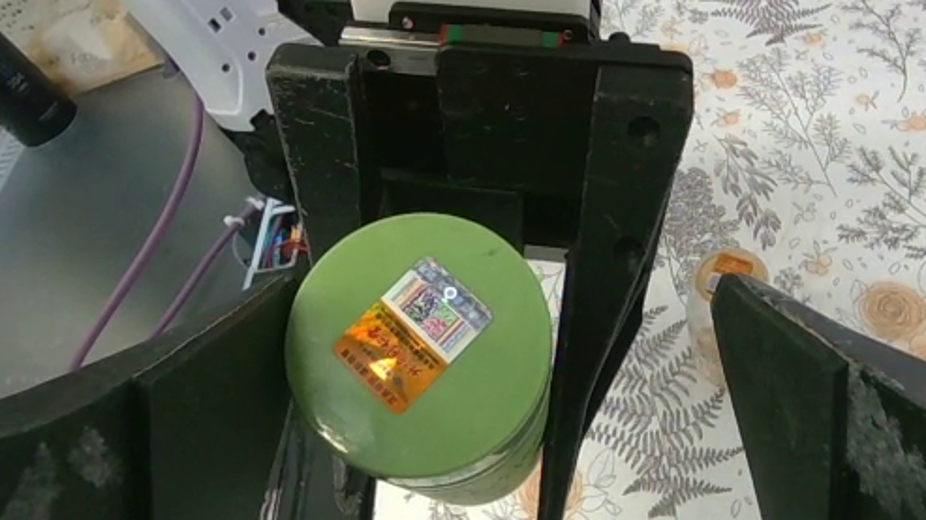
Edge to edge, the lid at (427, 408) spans 4.8 centimeters.
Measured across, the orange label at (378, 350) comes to 1.3 centimeters.
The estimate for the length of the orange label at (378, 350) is 1.8 centimeters.
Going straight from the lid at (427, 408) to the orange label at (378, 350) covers 1.4 centimeters.
